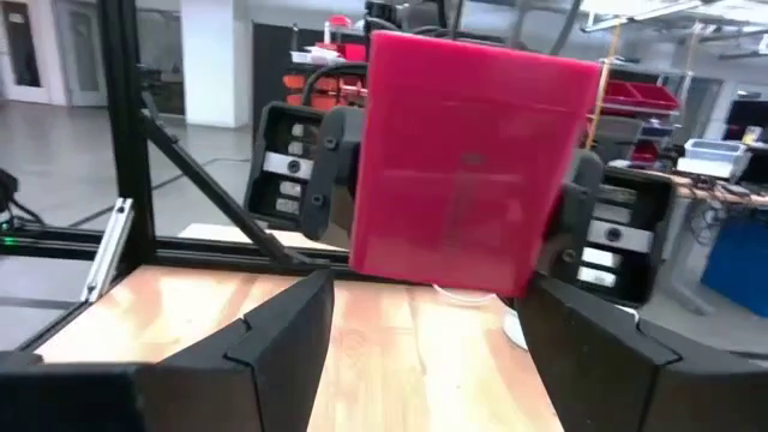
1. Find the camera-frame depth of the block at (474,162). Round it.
~0.08m
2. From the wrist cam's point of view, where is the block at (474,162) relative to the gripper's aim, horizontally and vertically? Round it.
0.01m right, then 0.04m up
